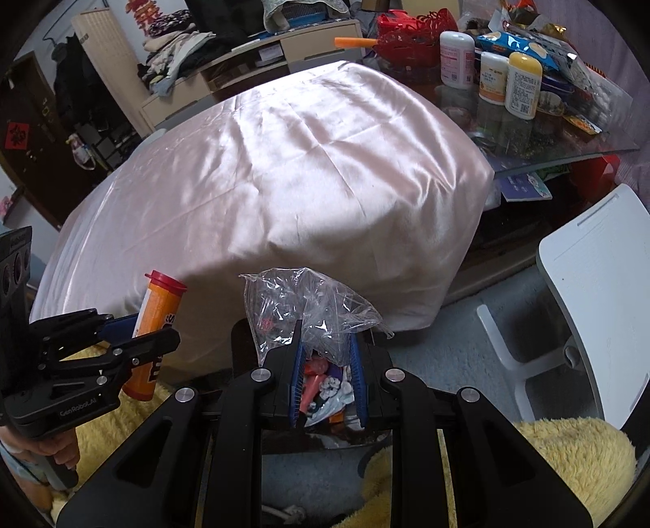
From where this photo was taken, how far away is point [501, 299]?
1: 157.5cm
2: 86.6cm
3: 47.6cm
3
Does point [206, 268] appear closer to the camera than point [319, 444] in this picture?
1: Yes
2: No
1
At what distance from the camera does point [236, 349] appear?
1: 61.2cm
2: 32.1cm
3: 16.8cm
2
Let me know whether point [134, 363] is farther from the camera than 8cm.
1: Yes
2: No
1
